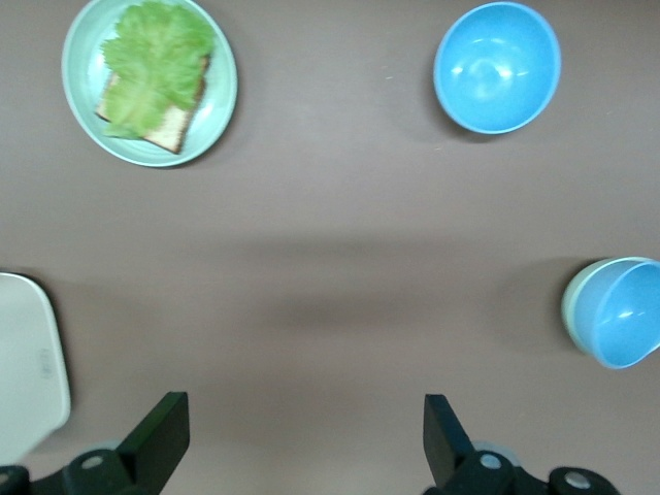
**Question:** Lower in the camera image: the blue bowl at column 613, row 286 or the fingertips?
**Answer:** the fingertips

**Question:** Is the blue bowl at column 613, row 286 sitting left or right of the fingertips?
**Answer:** right

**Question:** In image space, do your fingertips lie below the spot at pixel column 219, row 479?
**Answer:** no

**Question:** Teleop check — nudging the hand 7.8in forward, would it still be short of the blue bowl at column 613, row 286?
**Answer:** yes

